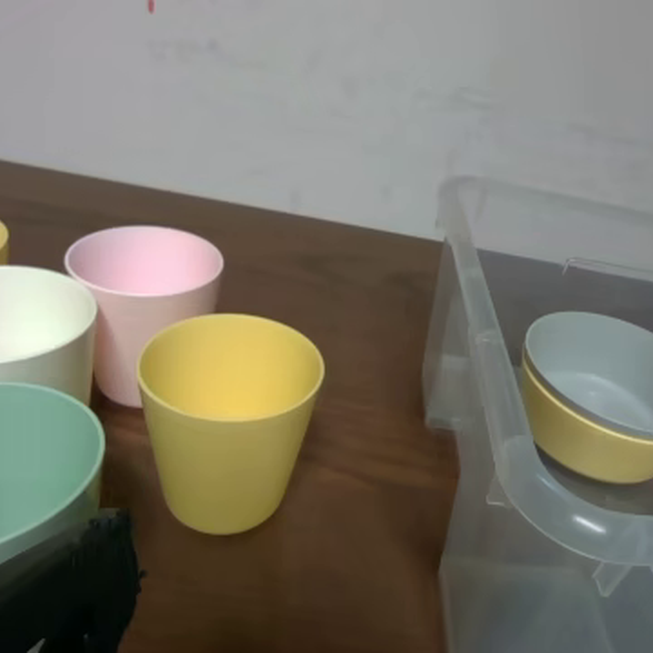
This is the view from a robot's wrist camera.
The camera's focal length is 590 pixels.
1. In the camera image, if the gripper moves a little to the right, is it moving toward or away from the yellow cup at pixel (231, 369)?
away from
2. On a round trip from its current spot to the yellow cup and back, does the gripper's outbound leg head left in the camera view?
yes
